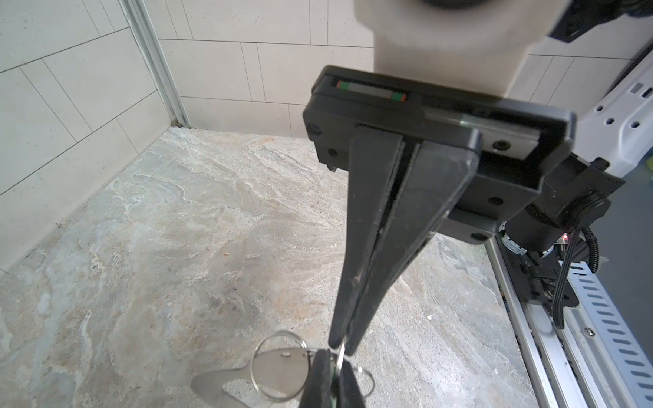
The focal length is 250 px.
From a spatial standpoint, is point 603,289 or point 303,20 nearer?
point 603,289

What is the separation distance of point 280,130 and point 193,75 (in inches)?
9.46

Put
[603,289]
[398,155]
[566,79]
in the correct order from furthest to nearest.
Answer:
[566,79] > [603,289] > [398,155]

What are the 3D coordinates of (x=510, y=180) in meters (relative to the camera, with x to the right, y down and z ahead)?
(0.075, -0.009, 0.103)

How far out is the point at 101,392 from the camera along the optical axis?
0.850 feet

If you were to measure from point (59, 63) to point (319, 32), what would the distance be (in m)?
0.470

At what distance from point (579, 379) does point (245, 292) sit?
411 mm

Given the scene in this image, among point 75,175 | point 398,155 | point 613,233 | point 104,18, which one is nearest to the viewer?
point 398,155

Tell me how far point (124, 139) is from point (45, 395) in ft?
1.541

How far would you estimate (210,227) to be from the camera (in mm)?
423

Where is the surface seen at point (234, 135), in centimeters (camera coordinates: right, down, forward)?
(-23.3, -15.9, 63.2)

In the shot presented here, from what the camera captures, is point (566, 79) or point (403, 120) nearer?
point (403, 120)

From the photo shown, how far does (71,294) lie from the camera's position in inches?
13.30

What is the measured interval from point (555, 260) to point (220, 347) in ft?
1.579

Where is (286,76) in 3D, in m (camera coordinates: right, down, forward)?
(-0.098, -0.282, 0.610)

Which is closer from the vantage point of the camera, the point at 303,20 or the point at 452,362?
the point at 452,362

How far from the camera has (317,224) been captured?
16.91 inches

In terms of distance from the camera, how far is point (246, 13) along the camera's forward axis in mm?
541

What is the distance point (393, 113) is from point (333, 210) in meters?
0.353

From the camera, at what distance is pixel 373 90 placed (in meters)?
0.109

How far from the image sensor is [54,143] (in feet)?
1.427

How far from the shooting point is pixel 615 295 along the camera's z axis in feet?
1.105

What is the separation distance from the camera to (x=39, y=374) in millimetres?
270
